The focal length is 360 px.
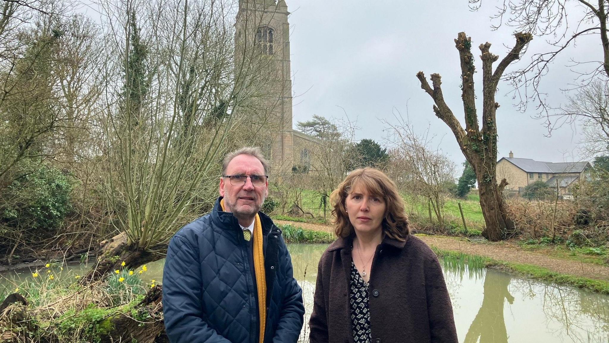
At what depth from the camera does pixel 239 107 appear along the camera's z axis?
5.71 m

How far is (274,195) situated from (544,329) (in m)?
13.6

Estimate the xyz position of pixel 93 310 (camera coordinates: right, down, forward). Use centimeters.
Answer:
(-169, 111, 287)

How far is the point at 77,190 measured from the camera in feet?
30.2

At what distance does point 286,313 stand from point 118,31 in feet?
13.2

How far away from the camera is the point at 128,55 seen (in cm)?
438

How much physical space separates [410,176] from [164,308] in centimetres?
1352

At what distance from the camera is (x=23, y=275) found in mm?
7375

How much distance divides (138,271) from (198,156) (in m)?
1.95

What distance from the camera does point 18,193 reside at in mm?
7805

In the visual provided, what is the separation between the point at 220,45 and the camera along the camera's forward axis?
4605mm

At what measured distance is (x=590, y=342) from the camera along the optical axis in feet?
14.3

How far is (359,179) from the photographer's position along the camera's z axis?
5.92 feet

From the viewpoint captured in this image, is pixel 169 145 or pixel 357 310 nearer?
pixel 357 310

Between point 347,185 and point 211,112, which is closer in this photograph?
point 347,185

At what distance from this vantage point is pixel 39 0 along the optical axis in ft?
16.7

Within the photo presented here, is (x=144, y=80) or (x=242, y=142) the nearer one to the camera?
(x=144, y=80)

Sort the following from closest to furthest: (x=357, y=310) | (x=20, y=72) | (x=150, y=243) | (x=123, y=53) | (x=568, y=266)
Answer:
(x=357, y=310) → (x=123, y=53) → (x=150, y=243) → (x=20, y=72) → (x=568, y=266)

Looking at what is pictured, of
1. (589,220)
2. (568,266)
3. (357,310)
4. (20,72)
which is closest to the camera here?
(357,310)

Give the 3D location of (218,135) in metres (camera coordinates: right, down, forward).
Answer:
(-1.44, -0.60, 5.99)

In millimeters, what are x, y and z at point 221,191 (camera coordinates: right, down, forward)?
(-448, 107, 1922)

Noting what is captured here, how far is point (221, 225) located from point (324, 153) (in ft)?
48.9

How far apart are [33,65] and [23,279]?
13.6ft
